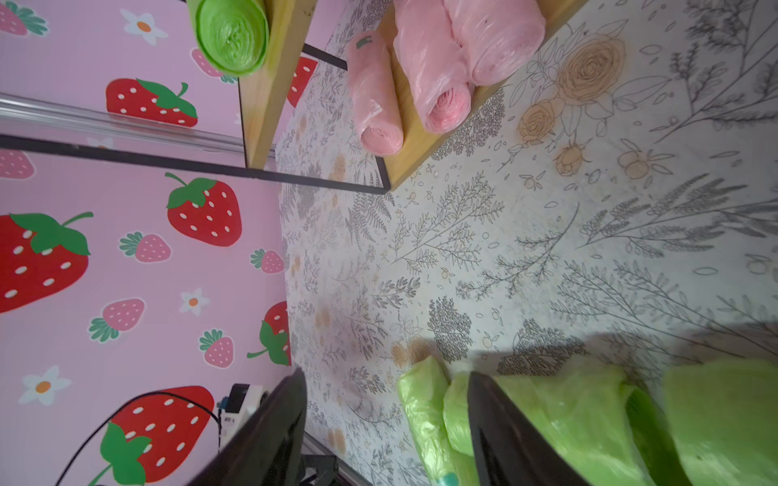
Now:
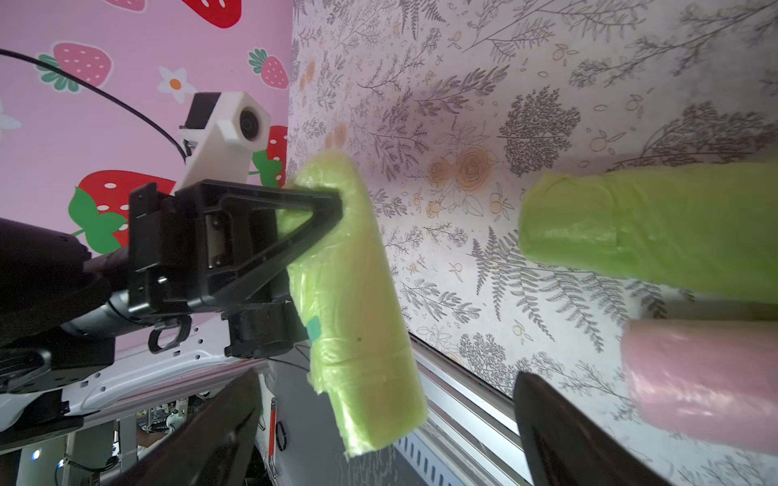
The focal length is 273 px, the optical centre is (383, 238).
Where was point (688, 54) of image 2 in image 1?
[510, 285]
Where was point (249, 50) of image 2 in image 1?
[250, 253]
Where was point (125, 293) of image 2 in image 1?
out of view
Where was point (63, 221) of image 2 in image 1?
[95, 461]
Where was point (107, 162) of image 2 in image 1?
[137, 389]
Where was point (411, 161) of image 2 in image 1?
[378, 344]
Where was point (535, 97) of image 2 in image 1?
[440, 302]
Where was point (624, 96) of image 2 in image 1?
[489, 309]
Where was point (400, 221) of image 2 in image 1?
[382, 398]
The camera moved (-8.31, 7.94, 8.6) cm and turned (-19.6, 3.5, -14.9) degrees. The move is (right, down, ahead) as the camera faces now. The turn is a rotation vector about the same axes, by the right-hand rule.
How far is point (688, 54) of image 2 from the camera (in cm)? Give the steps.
In image 1: (510, 285)
Lens distortion: small, but non-square pixels can throw off triangulation
Estimated depth ≈ 15.4 cm
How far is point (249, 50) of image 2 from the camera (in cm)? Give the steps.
In image 1: (250, 253)
Lens distortion: small, but non-square pixels can throw off triangulation
Estimated depth ≈ 61.0 cm
